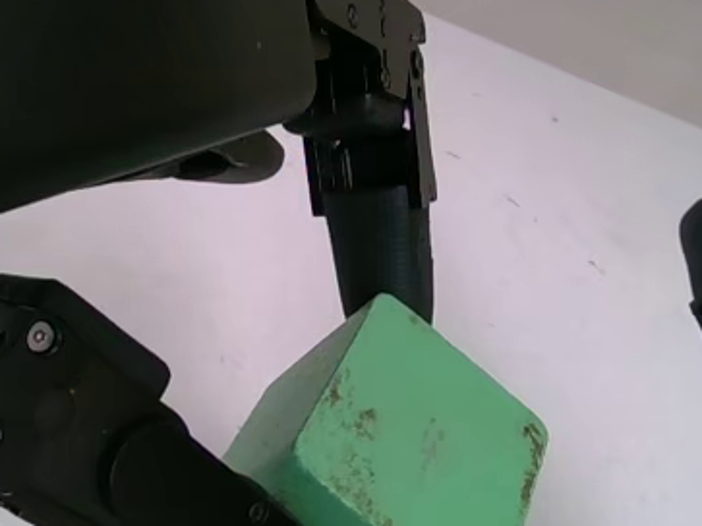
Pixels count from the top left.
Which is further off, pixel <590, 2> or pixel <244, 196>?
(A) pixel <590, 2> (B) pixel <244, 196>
(A)
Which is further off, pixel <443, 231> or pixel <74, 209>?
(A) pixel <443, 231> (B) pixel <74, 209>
(A)
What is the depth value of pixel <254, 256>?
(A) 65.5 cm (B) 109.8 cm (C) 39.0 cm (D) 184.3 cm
(C)
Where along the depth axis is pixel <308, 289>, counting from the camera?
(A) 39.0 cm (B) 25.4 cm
(A)
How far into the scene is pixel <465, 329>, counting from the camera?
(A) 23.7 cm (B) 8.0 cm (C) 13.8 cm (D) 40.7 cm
(D)
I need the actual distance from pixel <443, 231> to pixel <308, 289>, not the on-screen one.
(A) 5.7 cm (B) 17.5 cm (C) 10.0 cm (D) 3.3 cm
(C)
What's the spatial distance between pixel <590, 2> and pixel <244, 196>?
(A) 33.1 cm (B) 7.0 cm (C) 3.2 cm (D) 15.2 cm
(A)
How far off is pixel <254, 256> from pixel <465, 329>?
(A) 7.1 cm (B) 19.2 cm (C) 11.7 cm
(C)
